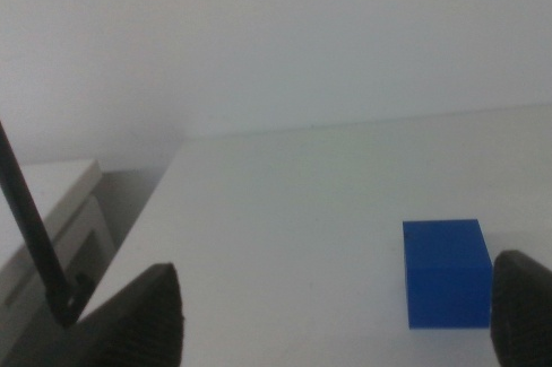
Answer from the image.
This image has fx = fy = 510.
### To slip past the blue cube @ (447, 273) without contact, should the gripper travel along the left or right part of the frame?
left

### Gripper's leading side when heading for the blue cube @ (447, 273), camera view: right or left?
right

